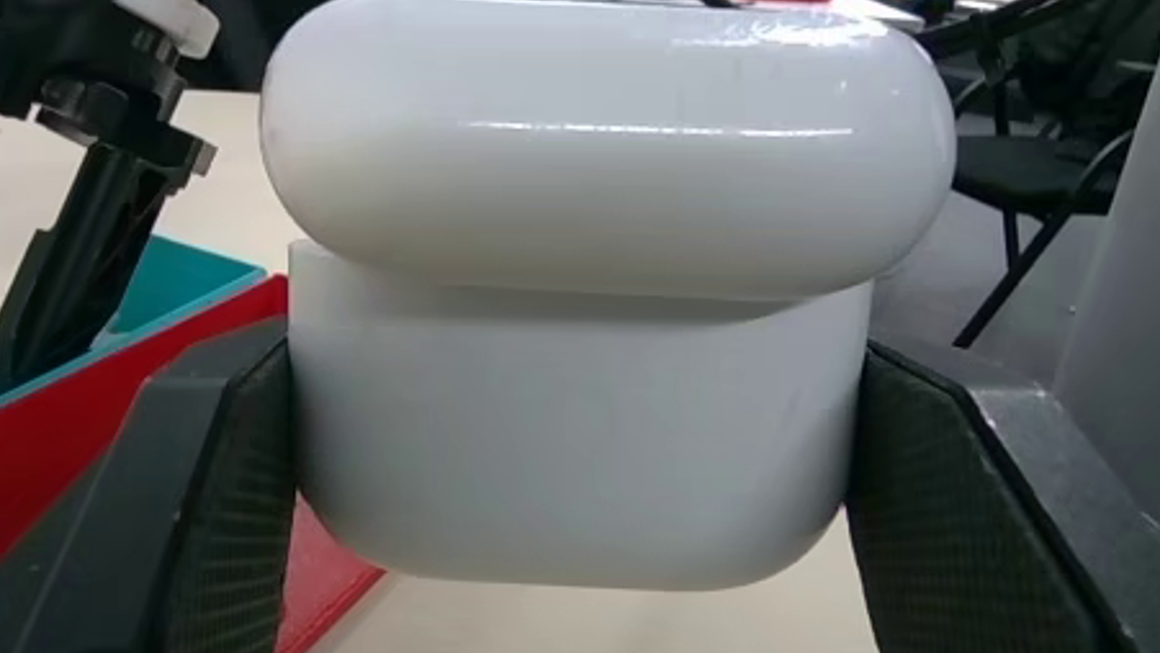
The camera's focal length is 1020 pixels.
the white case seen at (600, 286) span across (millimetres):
49
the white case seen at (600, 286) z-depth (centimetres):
7.8
